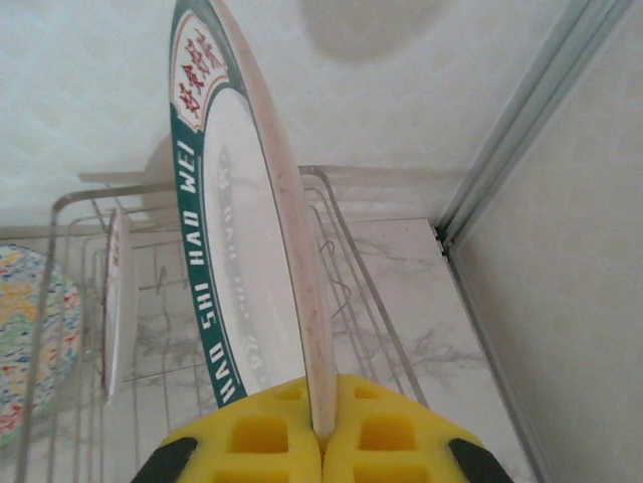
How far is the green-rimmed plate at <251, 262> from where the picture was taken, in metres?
The camera is separated from the green-rimmed plate at <251, 262> by 0.169m.

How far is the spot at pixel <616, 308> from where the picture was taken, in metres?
The camera is separated from the spot at pixel <616, 308> by 0.383m.

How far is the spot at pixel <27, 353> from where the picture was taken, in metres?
The camera is separated from the spot at pixel <27, 353> by 0.412m.

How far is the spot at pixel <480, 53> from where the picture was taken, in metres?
The camera is separated from the spot at pixel <480, 53> by 0.403m.

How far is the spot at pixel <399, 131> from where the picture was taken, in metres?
The camera is separated from the spot at pixel <399, 131> by 0.471m.

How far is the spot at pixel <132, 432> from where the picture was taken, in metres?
The camera is separated from the spot at pixel <132, 432> by 0.398m.

